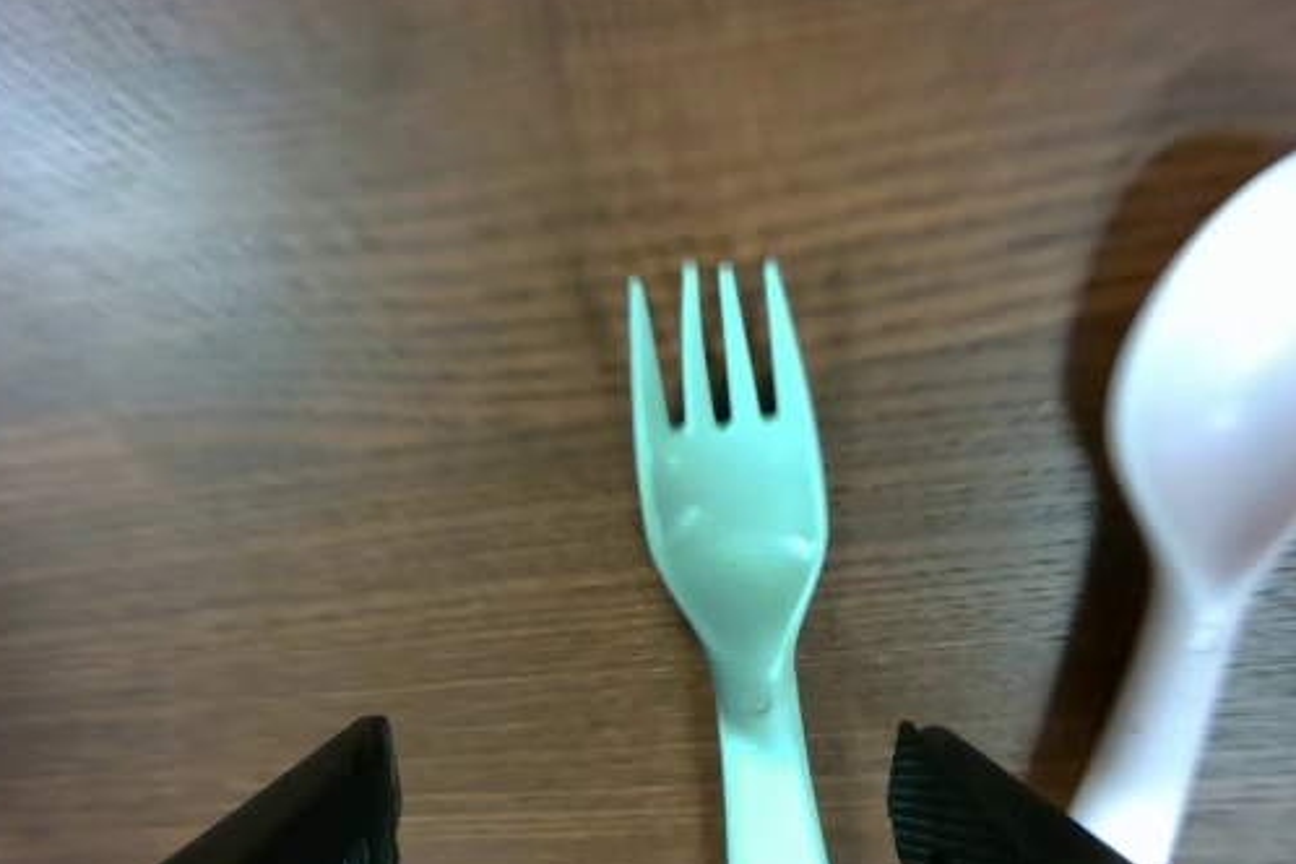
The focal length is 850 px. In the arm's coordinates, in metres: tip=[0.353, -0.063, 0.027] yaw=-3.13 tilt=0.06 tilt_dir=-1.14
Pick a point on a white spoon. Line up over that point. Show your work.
White spoon: at (1279, 326)
Spot straight below the gripper: (671, 606)
Error right in the image ≈ 0.072 m
Error up in the image ≈ 0.045 m
Image right, in the arm's axes = (cos(yaw), sin(yaw)) = (cos(-3.13), sin(-3.13)) = (-1.000, -0.012)
Image up, in the arm's axes = (-sin(yaw), cos(yaw)) = (0.012, -1.000)
Move = error right · image right + error up · image up = 0.072 · (-1.000, -0.012) + 0.045 · (0.012, -1.000) = (-0.071, -0.046) m
Target = tip + move = (0.353, -0.063) + (-0.071, -0.046) = (0.282, -0.109) m
Length of the move = √((-0.071)² + (-0.046)²) = 0.085 m
Lined up already (within 0.02 m)? 0.085 ≥ 0.02, so no
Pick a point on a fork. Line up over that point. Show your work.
Fork: at (729, 474)
Spot straight below the gripper: (671, 606)
Error right in the image ≈ 0.008 m
Error up in the image ≈ 0.021 m
Image right, in the arm's axes = (cos(yaw), sin(yaw)) = (cos(-3.13), sin(-3.13)) = (-1.000, -0.012)
Image up, in the arm's axes = (-sin(yaw), cos(yaw)) = (0.012, -1.000)
Move = error right · image right + error up · image up = 0.008 · (-1.000, -0.012) + 0.021 · (0.012, -1.000) = (-0.008, -0.021) m
Target = tip + move = (0.353, -0.063) + (-0.008, -0.021) = (0.345, -0.084) m
Length of the move = √((-0.008)² + (-0.021)²) = 0.022 m
Lined up already (within 0.02 m)? 0.022 ≥ 0.02, so no
